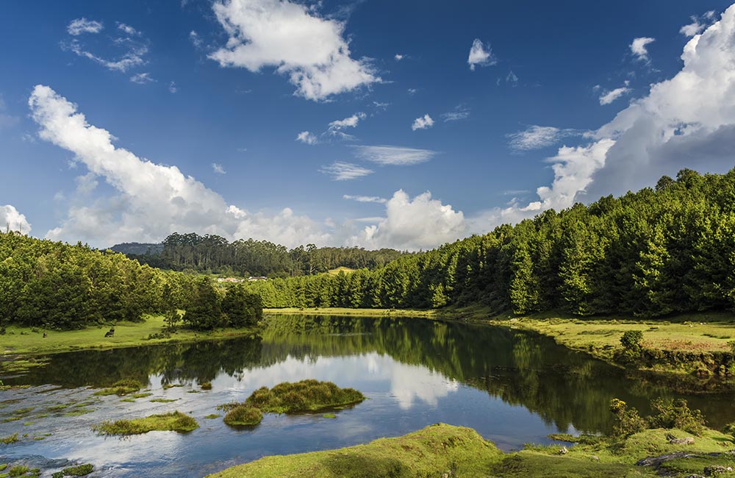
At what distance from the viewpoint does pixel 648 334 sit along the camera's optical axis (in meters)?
60.4

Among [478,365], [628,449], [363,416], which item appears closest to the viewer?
[628,449]

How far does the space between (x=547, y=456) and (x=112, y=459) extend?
26.7 meters

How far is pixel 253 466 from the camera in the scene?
22.6 meters

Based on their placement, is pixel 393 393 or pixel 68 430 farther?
pixel 393 393

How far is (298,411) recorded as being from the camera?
126ft

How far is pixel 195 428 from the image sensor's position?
33438mm

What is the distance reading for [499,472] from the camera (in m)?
22.0

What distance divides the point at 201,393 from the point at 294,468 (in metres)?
28.9

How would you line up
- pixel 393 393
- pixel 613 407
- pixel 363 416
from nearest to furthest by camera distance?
pixel 613 407 → pixel 363 416 → pixel 393 393

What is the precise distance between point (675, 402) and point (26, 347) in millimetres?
94881

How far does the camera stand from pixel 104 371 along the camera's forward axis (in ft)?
189

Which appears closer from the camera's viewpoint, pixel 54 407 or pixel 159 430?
pixel 159 430

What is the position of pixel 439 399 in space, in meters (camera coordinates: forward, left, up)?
(41.59, -7.09, -15.88)

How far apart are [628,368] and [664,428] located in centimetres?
2739

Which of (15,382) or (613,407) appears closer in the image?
(613,407)

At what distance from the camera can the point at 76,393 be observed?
44781 millimetres

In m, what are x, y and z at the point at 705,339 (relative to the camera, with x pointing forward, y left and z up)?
(52.38, -42.14, -12.49)

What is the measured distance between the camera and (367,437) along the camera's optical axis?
101ft

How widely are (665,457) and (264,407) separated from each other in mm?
31188

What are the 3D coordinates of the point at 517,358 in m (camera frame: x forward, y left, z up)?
(61.28, -21.90, -17.40)

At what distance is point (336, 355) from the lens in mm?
72938

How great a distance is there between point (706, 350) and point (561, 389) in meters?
18.5
